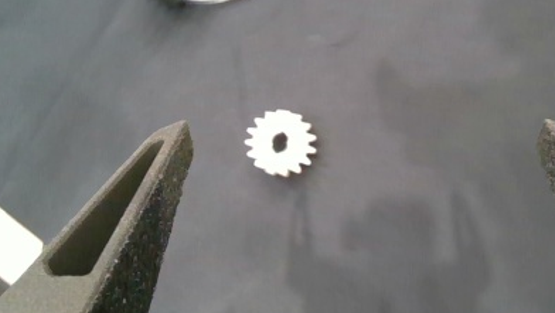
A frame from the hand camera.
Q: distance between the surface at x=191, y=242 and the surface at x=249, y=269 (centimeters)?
approx. 4.5 centimeters
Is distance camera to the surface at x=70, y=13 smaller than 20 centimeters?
no
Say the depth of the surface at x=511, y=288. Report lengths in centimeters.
approx. 26.9 centimeters
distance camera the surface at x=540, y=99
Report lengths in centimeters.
approx. 27.3 centimeters
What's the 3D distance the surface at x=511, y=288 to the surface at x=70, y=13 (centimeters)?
approx. 36.7 centimeters
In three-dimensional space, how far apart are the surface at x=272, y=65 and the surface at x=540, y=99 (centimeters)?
approx. 17.6 centimeters
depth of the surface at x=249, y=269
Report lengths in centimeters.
approx. 31.3 centimeters
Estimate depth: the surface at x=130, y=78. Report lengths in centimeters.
approx. 34.6 centimeters
